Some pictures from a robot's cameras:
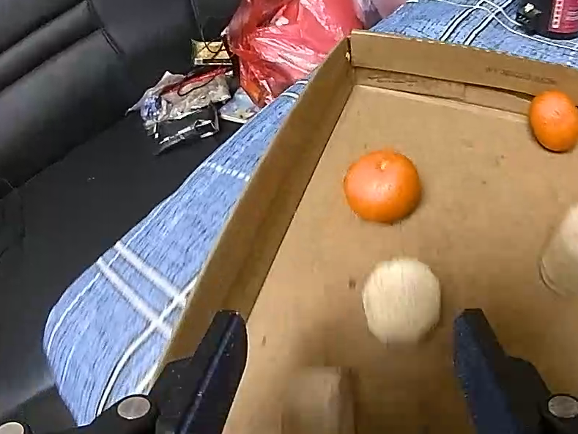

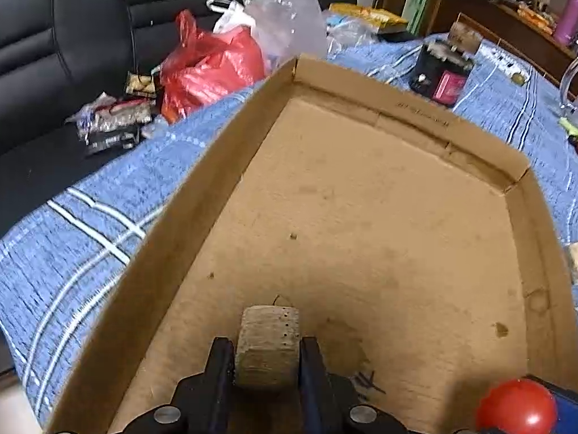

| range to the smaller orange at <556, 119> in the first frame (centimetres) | 21.5 |
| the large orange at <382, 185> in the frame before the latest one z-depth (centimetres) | 19.4 |
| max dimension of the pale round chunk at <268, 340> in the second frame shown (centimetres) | 2.9 |
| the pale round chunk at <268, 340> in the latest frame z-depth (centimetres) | 10.7 |
